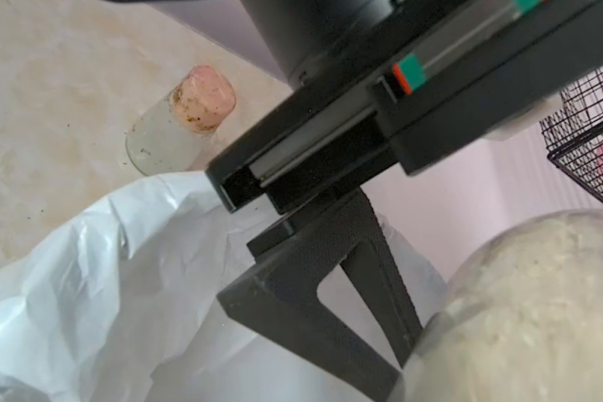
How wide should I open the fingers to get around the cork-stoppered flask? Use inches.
Approximately 2.3 inches

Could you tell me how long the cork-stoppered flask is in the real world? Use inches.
Approximately 4.9 inches

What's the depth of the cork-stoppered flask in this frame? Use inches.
Approximately 18.0 inches

